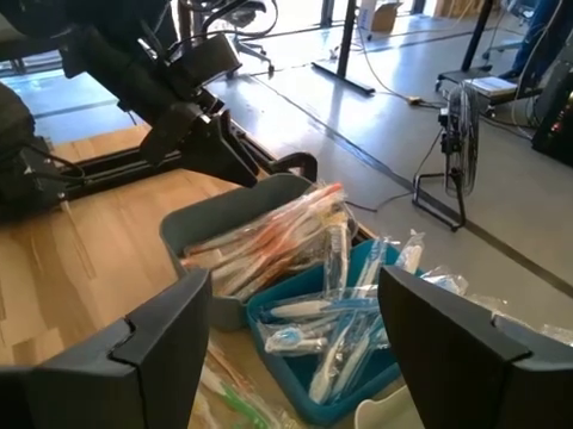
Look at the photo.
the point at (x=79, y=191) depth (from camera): 56.2 centimeters
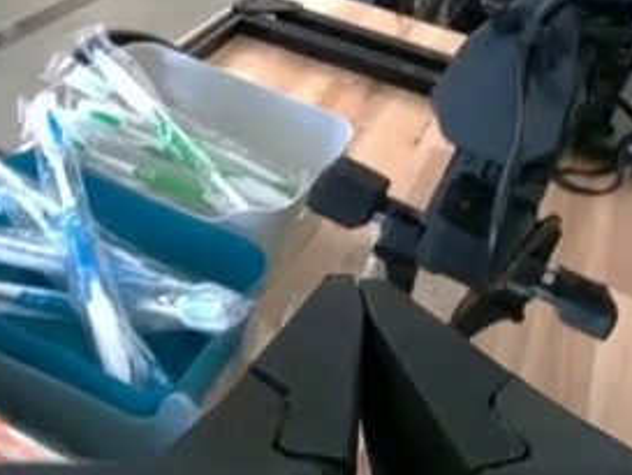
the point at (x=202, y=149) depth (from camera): 51.6 centimeters
